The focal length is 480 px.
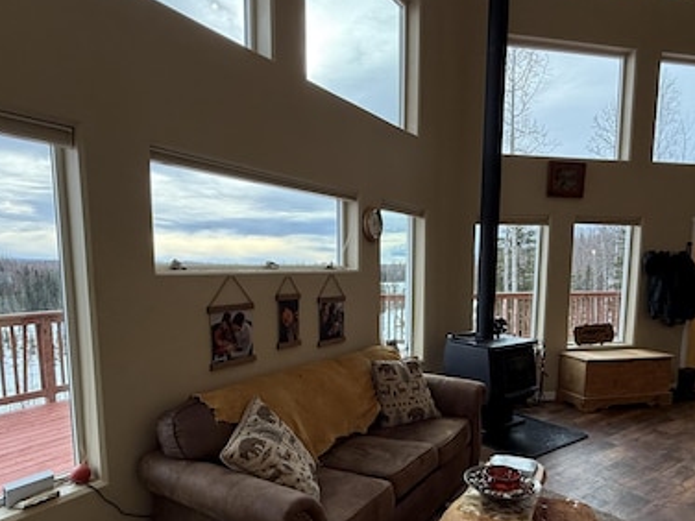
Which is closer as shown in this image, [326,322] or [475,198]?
[326,322]

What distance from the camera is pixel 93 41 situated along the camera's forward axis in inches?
78.3

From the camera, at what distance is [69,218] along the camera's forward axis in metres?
1.92

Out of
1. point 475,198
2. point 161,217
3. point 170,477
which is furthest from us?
point 475,198

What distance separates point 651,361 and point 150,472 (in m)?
4.84

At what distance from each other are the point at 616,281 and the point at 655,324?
63 centimetres

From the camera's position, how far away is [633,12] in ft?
17.3

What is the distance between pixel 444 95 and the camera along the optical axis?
4.85m

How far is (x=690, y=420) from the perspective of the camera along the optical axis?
14.1 ft

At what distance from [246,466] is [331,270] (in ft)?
5.55

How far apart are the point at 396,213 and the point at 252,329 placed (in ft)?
6.63

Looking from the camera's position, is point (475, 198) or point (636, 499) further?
point (475, 198)

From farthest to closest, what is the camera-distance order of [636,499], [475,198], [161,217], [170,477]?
[475,198] > [636,499] > [161,217] > [170,477]

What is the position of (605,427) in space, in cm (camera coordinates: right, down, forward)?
(228, 150, 412)

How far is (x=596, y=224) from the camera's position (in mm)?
5229

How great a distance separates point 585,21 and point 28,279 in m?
5.39

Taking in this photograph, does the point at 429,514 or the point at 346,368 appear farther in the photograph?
the point at 346,368

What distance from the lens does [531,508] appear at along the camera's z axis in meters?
1.92

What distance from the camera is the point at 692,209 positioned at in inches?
214

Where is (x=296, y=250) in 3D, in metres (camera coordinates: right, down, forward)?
(-0.34, -0.04, 3.19)

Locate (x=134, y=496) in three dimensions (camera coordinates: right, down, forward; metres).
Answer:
(-0.94, 1.04, 1.96)

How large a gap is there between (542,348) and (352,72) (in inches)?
127

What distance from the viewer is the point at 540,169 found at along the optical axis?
5041mm
